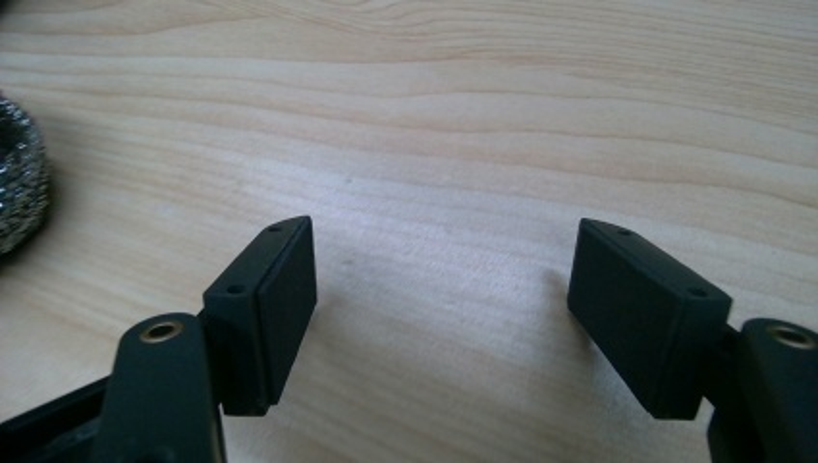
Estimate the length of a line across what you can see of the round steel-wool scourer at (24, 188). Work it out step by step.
Real size ≈ 3.6 cm
Endpoints: (24, 112), (24, 240)
Size in the image = 240 − 112 = 128 px
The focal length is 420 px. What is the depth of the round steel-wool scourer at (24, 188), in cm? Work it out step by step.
Distance = focal length × real size / size in the image = 420 × 3.6 / 128 = 11.8 cm
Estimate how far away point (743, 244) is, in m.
0.114
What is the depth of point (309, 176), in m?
0.128
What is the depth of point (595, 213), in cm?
11.9
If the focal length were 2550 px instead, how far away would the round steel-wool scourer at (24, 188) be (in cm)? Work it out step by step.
Distance = focal length × real size / size in the image = 2550 × 3.6 / 128 = 71.7 cm
